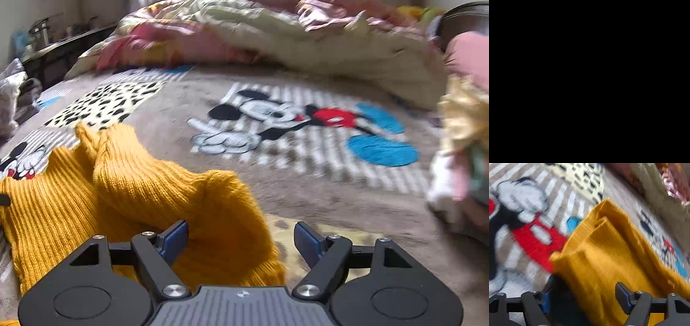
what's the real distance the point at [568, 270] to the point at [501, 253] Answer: Roughly 2.8 inches.
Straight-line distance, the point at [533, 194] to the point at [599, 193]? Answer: Roughly 8.1 inches.
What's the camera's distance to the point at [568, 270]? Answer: Roughly 5.0 inches.
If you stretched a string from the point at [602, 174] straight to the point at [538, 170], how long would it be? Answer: Roughly 12.2 inches.
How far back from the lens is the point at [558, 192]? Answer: Roughly 9.8 inches.
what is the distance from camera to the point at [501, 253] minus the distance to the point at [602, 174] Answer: Roughly -14.3 inches.
